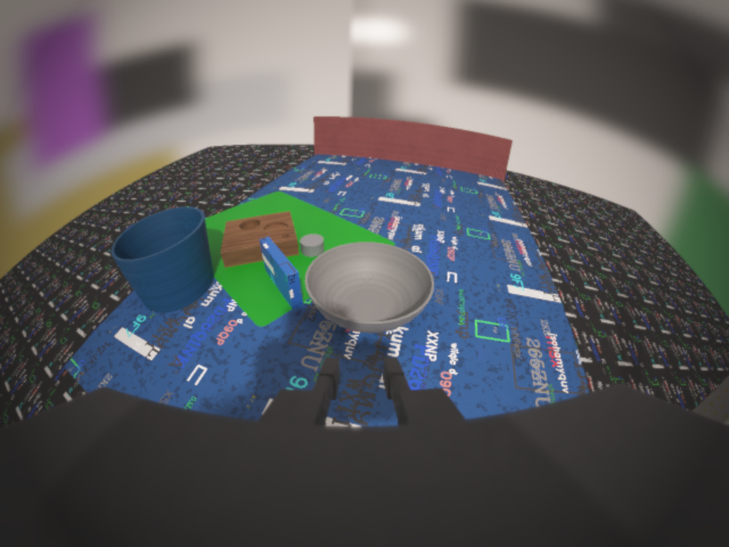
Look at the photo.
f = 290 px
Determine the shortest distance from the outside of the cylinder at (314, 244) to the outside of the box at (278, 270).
5 centimeters
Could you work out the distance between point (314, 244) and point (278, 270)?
11 centimeters
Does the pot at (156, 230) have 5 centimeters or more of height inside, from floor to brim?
Yes
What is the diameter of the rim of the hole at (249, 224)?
4 centimeters
